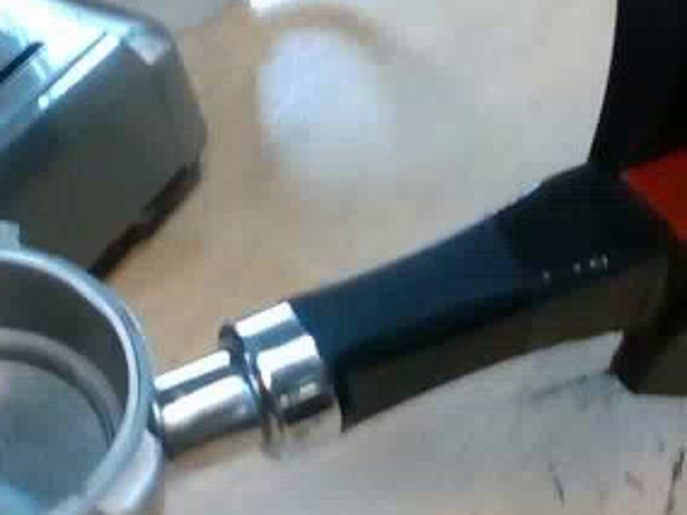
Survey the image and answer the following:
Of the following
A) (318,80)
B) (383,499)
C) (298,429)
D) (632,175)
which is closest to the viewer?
(298,429)

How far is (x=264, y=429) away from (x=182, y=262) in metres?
0.194

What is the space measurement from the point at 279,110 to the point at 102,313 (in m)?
0.275

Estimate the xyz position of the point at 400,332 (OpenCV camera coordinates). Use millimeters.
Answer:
(10, 13, 252)

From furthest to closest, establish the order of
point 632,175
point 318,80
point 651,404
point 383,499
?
point 318,80 > point 651,404 > point 383,499 > point 632,175

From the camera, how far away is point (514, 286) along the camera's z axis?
0.261 metres

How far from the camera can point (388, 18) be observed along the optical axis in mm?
536

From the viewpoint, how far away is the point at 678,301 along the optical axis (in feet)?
0.894

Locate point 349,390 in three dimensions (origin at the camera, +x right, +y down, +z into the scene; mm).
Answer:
(1, 23, 249)

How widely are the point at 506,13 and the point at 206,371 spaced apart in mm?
321

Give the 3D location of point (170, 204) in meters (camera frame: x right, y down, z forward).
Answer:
(-0.054, -0.017, 0.456)

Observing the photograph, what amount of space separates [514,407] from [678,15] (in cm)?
15.5

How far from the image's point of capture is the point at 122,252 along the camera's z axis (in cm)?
43.9

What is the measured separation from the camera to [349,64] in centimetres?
51.4

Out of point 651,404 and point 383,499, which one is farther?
point 651,404

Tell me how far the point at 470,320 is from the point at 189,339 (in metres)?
0.169

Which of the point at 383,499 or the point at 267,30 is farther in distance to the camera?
the point at 267,30

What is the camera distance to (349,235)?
0.447m

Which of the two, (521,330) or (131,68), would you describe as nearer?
(521,330)

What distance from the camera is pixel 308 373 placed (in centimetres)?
24.6

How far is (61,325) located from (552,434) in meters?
0.187

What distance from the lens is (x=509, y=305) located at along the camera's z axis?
0.259 m

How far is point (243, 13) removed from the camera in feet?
1.760
